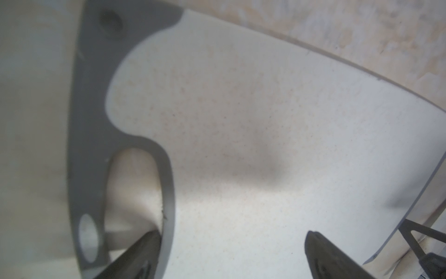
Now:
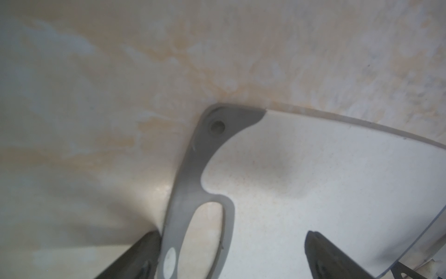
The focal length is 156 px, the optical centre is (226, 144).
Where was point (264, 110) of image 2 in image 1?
[181, 8]
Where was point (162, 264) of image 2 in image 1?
[77, 240]
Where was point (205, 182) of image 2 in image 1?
[113, 115]
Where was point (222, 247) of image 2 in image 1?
[166, 216]
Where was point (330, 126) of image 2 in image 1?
[283, 45]
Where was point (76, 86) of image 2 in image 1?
out of view
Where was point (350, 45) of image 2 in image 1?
out of view
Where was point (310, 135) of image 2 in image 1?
[257, 56]
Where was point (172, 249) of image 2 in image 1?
[87, 217]
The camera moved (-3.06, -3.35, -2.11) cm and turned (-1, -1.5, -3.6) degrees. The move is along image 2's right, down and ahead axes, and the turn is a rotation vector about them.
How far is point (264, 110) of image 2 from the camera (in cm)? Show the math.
In image 1: (181, 8)
Lens distortion: small, but non-square pixels can throw off triangulation
Estimated depth ≈ 7.8 cm
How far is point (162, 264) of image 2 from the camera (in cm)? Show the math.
In image 1: (77, 240)
Lens distortion: small, but non-square pixels can throw off triangulation
Estimated depth ≈ 9.7 cm
